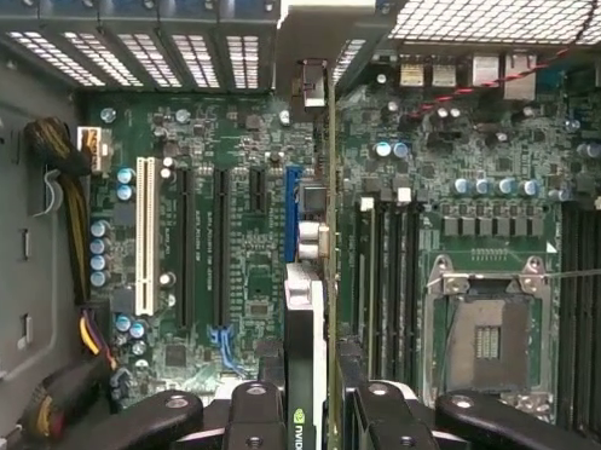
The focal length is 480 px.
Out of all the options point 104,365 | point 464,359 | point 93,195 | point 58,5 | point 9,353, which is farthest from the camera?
point 464,359

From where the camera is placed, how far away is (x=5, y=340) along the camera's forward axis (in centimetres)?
19.2

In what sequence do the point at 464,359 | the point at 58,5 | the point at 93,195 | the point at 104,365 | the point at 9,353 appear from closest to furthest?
the point at 58,5 → the point at 9,353 → the point at 104,365 → the point at 93,195 → the point at 464,359

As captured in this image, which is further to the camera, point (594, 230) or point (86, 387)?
point (594, 230)

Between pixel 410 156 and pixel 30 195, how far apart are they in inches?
7.83

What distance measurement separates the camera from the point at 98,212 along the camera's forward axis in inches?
10.32

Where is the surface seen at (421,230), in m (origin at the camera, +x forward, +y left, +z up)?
(0.279, -0.070, -0.003)

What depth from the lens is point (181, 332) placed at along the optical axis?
0.881 ft

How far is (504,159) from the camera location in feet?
0.921

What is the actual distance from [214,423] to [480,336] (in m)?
0.222

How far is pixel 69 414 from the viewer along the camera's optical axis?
0.206m

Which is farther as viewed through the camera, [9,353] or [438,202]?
[438,202]

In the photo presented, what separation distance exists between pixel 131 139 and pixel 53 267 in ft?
0.263

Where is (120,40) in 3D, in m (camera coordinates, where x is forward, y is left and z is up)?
(0.176, 0.069, 0.070)

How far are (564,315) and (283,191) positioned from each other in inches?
7.14

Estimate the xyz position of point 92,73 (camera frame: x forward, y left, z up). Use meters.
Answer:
(0.223, 0.100, 0.073)

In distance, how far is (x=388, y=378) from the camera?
0.911 ft

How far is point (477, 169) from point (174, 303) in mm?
190

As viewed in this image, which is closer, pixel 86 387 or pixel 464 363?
pixel 86 387

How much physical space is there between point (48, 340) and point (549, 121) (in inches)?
11.85

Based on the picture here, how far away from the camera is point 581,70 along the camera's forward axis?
272mm

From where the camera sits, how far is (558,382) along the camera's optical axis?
0.290 meters

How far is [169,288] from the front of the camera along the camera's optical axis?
267 millimetres
